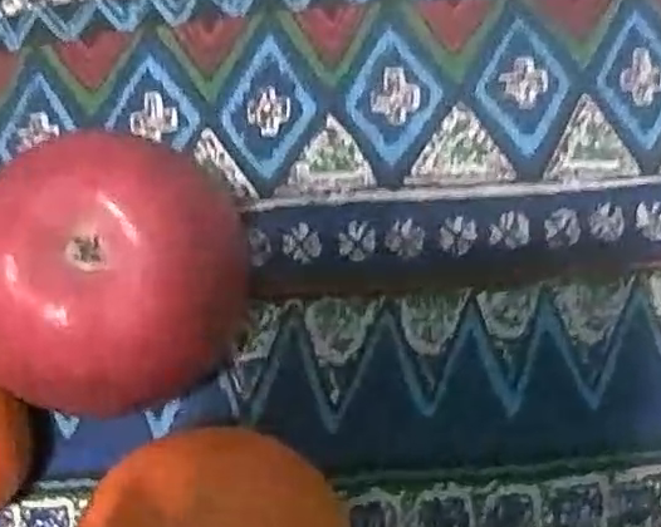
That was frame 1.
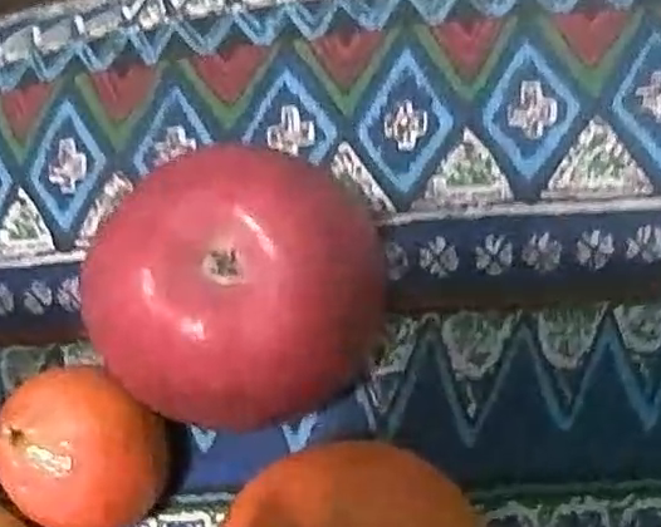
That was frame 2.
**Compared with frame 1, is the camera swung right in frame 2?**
no

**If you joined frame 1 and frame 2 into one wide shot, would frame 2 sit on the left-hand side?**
yes

